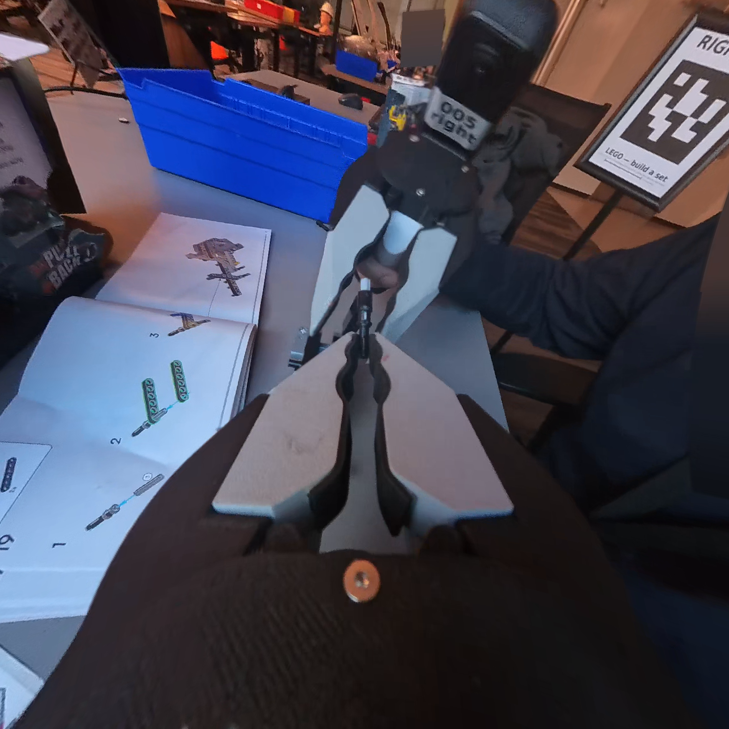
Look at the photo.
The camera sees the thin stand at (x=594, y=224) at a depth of 35.3 inches.
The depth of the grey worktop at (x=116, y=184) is 15.4 inches.
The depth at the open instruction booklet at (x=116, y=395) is 7.7 inches.
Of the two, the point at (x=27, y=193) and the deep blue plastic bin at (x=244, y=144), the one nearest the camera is the point at (x=27, y=193).
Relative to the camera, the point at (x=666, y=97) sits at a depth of 27.5 inches.
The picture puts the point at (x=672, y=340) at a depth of 9.7 inches.
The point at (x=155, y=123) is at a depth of 15.7 inches.
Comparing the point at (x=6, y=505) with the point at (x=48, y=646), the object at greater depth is the point at (x=6, y=505).
